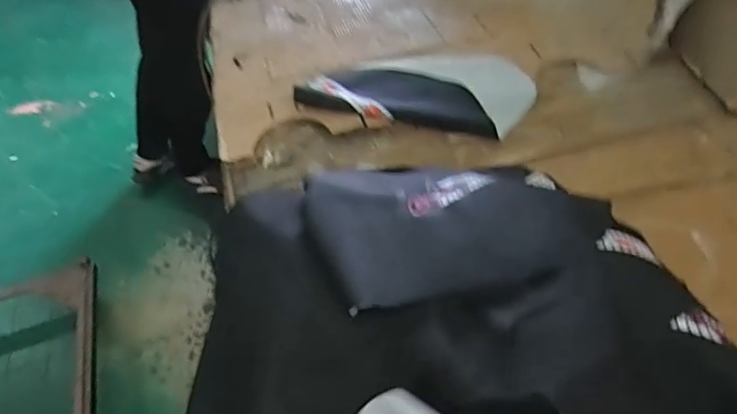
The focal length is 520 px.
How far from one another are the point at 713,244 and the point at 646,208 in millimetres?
91

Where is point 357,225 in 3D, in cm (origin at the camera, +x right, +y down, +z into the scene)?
(-1.2, 2.0, 56.2)

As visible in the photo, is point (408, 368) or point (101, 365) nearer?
point (408, 368)

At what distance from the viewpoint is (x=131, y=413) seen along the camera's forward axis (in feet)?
4.115

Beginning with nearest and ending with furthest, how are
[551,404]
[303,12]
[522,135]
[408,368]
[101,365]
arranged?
1. [551,404]
2. [408,368]
3. [522,135]
4. [303,12]
5. [101,365]

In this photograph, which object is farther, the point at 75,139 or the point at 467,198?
the point at 75,139

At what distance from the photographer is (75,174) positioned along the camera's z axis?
7.591ft

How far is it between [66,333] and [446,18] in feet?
4.096

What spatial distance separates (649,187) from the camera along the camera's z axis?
2.399ft

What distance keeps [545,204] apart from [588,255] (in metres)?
0.087

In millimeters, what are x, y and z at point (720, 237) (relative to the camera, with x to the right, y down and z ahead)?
(446, 39, 658)

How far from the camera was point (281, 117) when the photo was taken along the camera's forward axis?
2.813 feet

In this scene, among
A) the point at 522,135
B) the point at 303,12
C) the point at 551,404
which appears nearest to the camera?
the point at 551,404

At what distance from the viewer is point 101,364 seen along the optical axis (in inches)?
53.12

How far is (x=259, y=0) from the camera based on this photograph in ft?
3.939

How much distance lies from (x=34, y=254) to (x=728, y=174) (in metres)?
1.994

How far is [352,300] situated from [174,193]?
151.5cm

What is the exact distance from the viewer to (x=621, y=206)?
2.377 feet

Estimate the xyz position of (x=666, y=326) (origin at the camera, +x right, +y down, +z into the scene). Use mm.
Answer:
(258, 103, 449)

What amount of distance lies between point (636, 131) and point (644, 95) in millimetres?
85

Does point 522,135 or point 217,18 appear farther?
point 217,18

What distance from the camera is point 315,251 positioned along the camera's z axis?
21.59 inches

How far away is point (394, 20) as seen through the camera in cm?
104.1
